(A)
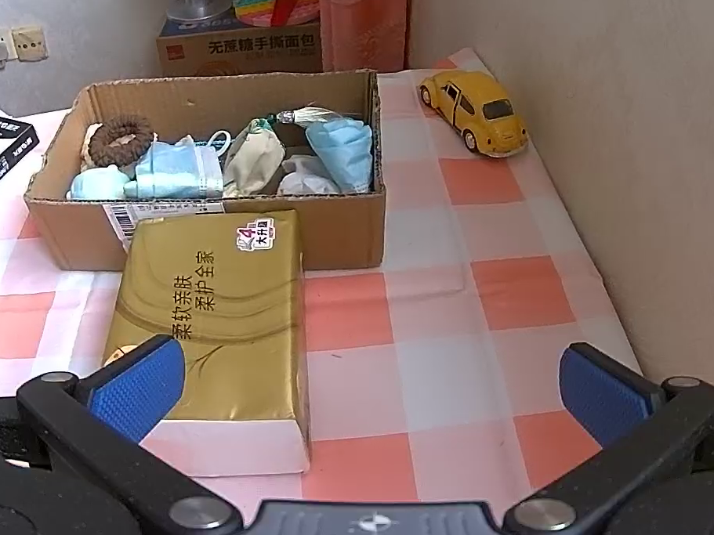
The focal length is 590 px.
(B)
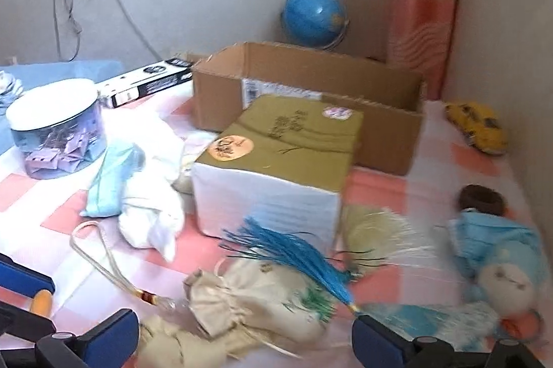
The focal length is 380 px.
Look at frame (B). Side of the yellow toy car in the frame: right.
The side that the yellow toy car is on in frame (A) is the right.
